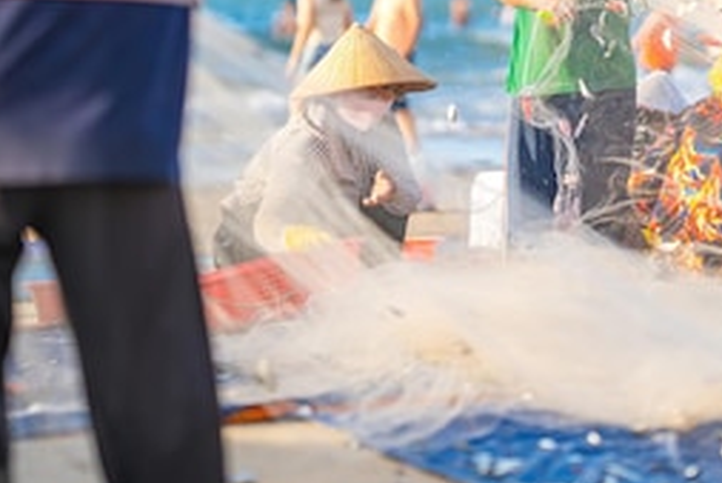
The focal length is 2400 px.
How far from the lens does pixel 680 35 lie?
8474 millimetres

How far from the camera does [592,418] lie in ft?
20.5

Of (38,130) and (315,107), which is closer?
(38,130)

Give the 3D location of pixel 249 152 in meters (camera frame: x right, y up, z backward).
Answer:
(-0.34, 0.27, -7.45)

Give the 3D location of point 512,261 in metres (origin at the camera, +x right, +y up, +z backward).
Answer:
(0.45, -0.06, -7.08)

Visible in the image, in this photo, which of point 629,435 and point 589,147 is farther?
point 589,147

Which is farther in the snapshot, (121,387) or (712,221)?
(712,221)

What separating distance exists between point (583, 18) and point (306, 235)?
1.46 metres

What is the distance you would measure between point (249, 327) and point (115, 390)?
117 inches

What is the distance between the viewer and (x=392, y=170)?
817 centimetres

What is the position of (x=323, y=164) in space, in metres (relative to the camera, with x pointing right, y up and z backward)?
(-0.12, 0.26, -8.03)

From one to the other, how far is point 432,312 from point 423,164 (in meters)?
1.95

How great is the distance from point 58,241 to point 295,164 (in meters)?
3.57

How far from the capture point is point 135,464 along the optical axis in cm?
441

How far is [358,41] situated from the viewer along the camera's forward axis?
8459 millimetres

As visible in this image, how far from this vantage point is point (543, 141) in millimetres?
8554

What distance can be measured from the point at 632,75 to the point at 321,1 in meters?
7.38

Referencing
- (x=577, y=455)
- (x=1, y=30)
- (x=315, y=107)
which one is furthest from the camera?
(x=315, y=107)

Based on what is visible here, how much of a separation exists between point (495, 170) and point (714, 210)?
5.75 feet

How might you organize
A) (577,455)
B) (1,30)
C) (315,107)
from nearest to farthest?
(1,30) < (577,455) < (315,107)

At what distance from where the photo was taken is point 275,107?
24.4ft

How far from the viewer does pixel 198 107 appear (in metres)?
6.58

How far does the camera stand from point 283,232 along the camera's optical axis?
773 centimetres
